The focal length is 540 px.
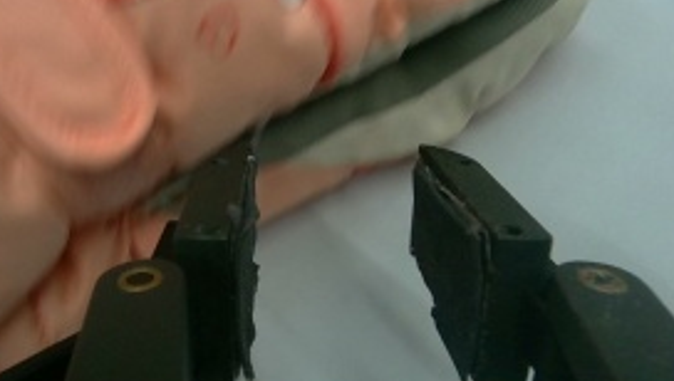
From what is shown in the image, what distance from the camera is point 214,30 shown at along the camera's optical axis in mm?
115

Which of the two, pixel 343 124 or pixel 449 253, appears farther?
pixel 343 124

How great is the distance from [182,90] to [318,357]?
0.075 meters

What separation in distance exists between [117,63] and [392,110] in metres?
0.076

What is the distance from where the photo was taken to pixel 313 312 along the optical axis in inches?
5.72

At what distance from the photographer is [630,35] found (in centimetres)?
17.9

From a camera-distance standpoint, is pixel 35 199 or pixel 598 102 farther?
pixel 598 102

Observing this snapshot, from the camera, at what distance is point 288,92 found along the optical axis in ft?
0.418

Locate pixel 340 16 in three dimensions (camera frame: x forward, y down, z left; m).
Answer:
(0.123, -0.041, -0.001)

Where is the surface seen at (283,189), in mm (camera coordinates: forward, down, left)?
(149, 0, 15)

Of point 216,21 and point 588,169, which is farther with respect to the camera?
point 588,169

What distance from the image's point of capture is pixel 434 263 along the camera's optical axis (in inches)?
3.54

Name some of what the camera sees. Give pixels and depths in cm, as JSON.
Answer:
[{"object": "gloves", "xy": [50, 50], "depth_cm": 10.1}]

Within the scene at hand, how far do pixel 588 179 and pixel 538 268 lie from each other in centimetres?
9.8

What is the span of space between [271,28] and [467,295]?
2.89 inches

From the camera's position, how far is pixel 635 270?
5.79 inches

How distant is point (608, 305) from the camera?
0.066m

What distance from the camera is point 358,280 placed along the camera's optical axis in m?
0.149
